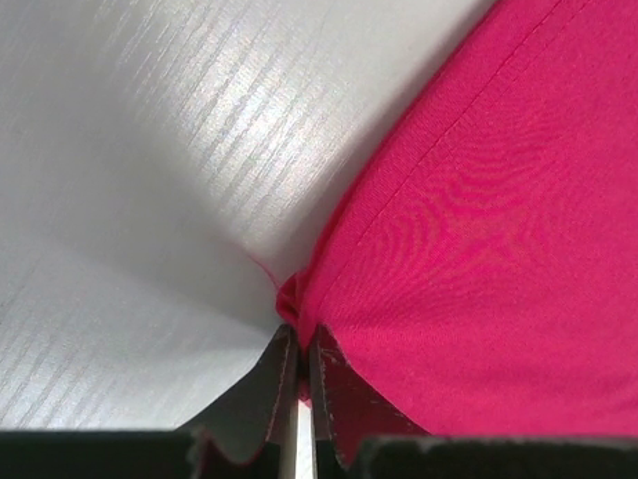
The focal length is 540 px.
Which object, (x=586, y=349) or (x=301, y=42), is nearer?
(x=301, y=42)

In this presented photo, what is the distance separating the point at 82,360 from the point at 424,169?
0.332ft

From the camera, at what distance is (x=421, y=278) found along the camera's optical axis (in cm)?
15.7

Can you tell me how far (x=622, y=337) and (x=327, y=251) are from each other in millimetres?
137

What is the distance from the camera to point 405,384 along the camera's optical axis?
174 millimetres

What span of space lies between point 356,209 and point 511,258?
0.193 feet

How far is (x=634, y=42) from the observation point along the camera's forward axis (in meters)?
0.15

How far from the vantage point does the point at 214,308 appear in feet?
0.47

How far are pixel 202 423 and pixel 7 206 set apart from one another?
68 millimetres

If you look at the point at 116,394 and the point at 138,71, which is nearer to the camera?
the point at 138,71

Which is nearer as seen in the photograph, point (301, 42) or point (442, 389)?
point (301, 42)

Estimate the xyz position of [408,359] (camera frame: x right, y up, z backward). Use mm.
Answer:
(27, -38, -169)

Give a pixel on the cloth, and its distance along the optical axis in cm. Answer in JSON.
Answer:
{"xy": [528, 209], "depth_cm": 16.3}

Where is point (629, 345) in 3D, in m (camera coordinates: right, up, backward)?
(0.122, -0.042, -0.213)

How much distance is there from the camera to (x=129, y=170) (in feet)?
0.39

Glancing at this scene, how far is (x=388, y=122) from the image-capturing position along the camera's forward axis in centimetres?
13.6

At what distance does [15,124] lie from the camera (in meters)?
0.11

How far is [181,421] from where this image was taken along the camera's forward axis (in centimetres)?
15.6
